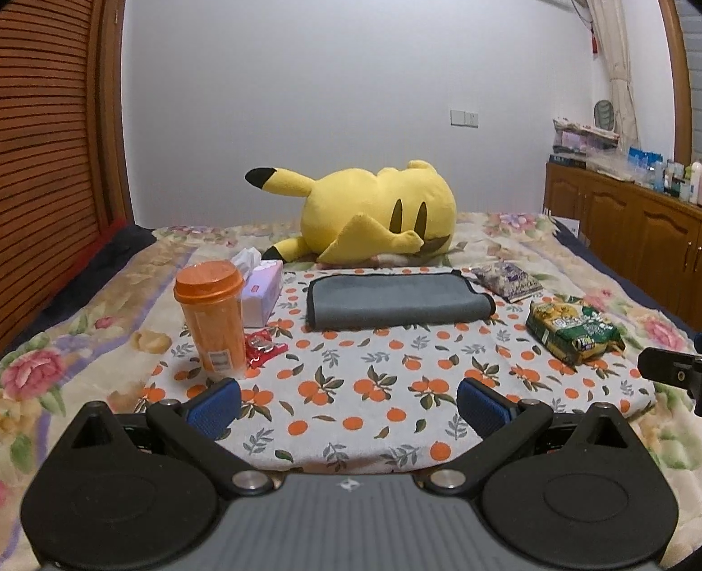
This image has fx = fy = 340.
(1) distance from the purple packet located at (x=507, y=279) to the orange cup located at (x=211, y=316)? Report lengths in inches.
Solution: 21.4 inches
(2) What distance is the red wrapper located at (x=263, y=346) from the camera at? Report lengths in inches.
Solution: 17.7 inches
(3) Tell me the distance from the camera to the orange cup located at (x=211, y=316). Report lengths in inches.
Solution: 13.6 inches
(4) Tell me how far into the scene the purple packet located at (x=507, y=279) sits, measured from the camera. Report lengths in inches.
Solution: 24.5 inches
(5) The surface at (x=480, y=465) and the green snack bag located at (x=573, y=331): which of them is farther from the lens?
Solution: the green snack bag located at (x=573, y=331)
